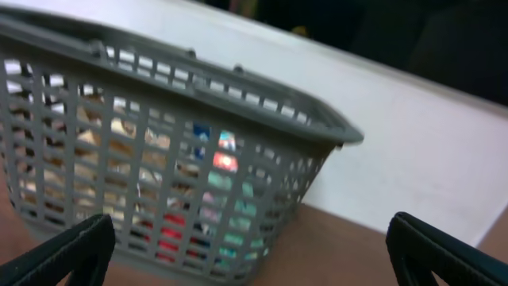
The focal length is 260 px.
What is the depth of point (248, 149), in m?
0.250
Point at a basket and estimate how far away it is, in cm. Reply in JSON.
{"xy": [247, 254], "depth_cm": 31.8}
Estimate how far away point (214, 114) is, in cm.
23.2
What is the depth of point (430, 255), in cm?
7.3
